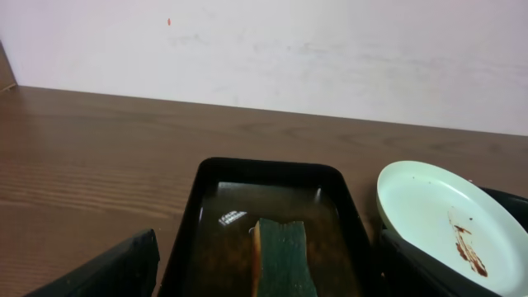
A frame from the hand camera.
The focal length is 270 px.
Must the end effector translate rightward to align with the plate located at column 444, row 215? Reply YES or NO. YES
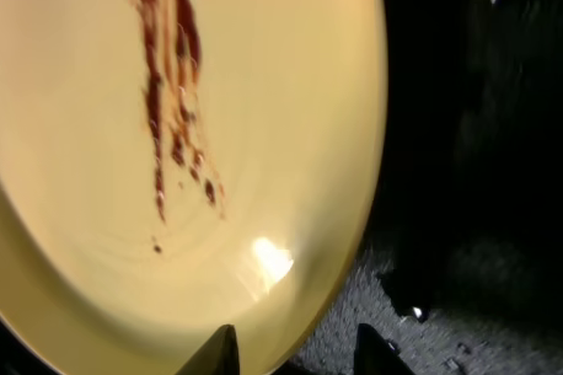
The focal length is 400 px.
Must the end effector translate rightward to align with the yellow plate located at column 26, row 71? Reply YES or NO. NO
